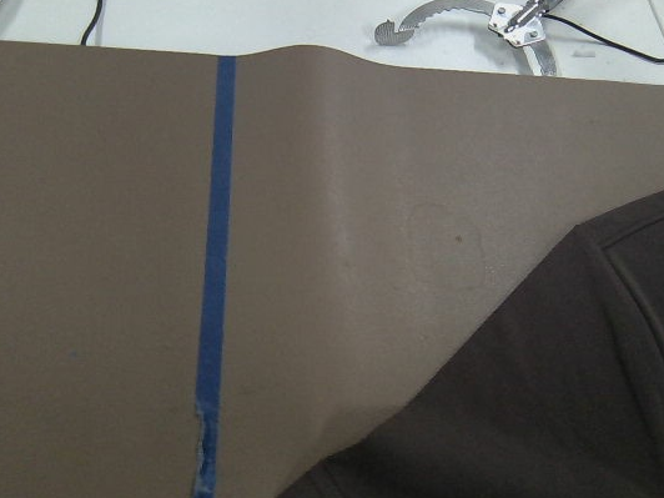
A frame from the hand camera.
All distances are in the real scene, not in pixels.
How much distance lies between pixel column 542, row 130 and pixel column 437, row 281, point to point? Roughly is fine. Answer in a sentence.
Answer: A string stretched from pixel column 542, row 130 to pixel column 437, row 281 would measure 13 cm.
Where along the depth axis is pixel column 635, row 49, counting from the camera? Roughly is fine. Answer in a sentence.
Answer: The depth of pixel column 635, row 49 is 54 cm.
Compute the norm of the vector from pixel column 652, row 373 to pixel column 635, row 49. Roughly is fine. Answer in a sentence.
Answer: The segment joining pixel column 652, row 373 and pixel column 635, row 49 has a length of 38 cm.
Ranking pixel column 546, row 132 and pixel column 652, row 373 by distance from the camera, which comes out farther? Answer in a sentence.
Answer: From the camera's viewpoint, the farther of pixel column 546, row 132 and pixel column 652, row 373 is pixel column 546, row 132.
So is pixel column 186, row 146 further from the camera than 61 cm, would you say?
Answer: No
